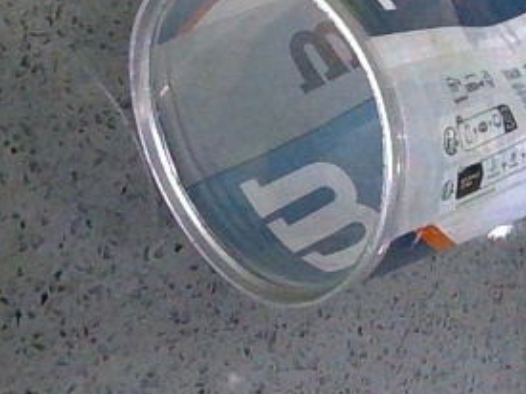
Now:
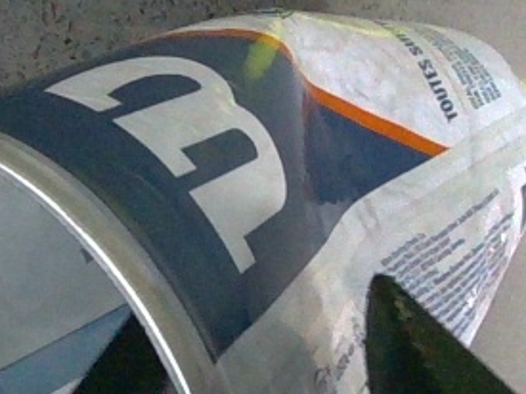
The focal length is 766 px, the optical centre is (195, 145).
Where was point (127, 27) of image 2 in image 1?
out of view
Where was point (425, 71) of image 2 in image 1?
out of view
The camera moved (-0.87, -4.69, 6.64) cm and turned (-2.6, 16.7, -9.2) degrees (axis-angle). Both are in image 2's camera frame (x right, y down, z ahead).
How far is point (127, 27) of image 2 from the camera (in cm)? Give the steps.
Same point in image 1: out of view, so can't triangulate
Depth ≈ 17.2 cm
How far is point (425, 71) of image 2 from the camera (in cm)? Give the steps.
Same point in image 1: out of view, so can't triangulate
Depth ≈ 19.0 cm
